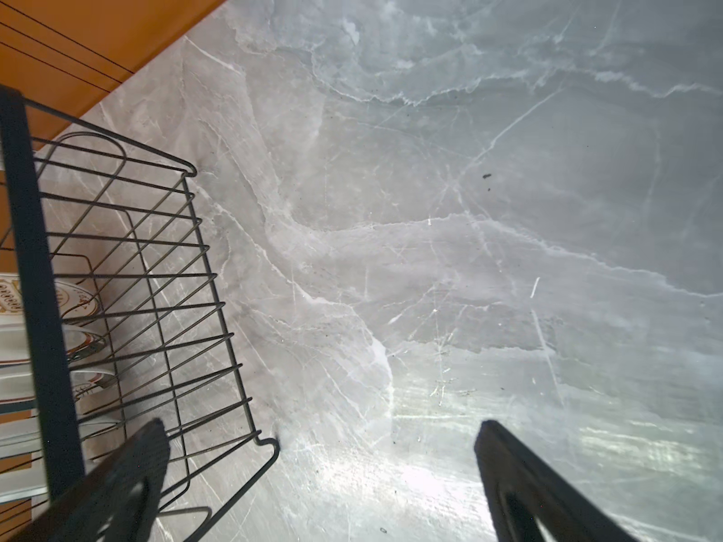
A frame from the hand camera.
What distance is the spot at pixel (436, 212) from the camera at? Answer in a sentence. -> The depth is 21.0 cm.
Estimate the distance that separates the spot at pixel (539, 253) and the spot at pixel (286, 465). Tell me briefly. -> Around 24.8 cm, point to point.
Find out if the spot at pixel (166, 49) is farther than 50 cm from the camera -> No.
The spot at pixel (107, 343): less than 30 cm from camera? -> No.
